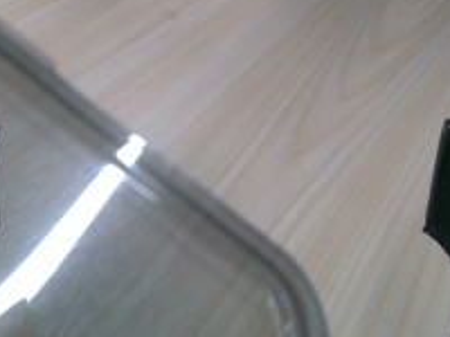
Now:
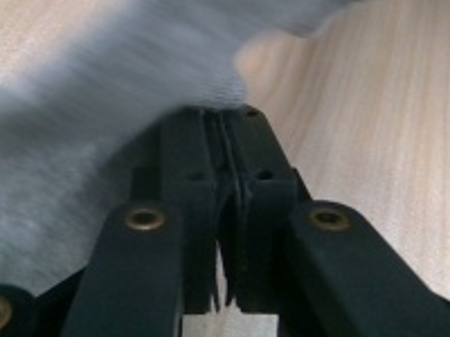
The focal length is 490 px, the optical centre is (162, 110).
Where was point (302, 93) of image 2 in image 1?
[439, 16]
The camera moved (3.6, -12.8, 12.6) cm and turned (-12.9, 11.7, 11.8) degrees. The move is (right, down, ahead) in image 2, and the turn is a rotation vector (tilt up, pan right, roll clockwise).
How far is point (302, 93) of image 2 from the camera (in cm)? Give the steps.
In image 1: (439, 16)
Lens distortion: small
Without the rotation = (439, 16) rotated by (12.9, -11.7, -11.8) degrees = (301, -137)
Disparity in y = -137 - 93 = -230 px
Pixels from centre = -137 - 110 = -247 px
Depth = (focal length * move down - pixels from centre * move ahead) / disparity = (490 * (-12.8) - (-247) * 12.6) / (-230) = (-6272 - (-3112.2)) / (-230) = -3159.8 / (-230) = 13.7 cm
